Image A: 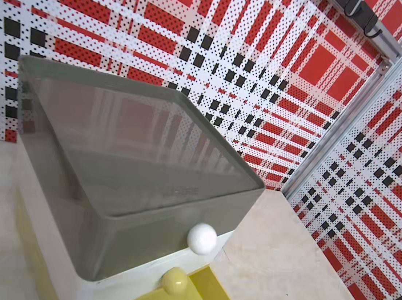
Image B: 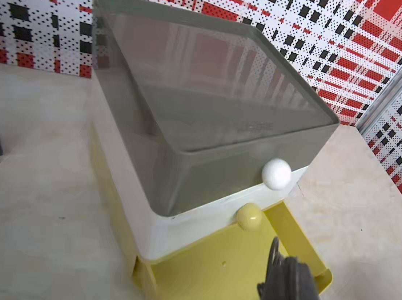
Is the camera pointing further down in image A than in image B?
No.
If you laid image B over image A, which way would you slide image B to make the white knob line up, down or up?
Down.
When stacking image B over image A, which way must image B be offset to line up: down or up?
Down.
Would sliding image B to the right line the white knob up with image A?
No.
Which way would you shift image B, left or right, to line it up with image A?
Left.
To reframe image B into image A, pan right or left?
Right.
